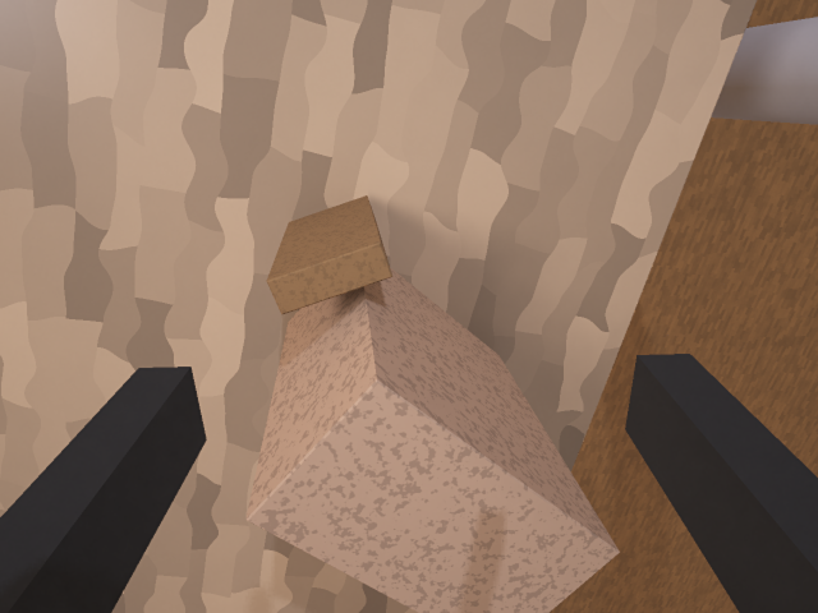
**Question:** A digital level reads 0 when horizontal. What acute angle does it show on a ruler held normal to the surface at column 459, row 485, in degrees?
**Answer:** 90°

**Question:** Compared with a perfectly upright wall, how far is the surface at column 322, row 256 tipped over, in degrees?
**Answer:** 1°

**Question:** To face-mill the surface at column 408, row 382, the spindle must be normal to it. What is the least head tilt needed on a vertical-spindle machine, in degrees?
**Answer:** 90°

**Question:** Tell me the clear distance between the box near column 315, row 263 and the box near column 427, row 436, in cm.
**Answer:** 1 centimeter

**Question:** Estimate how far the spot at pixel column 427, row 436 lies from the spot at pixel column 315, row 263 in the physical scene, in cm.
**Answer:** 11 centimeters

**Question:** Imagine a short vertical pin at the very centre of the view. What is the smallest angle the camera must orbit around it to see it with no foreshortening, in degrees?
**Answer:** 67°

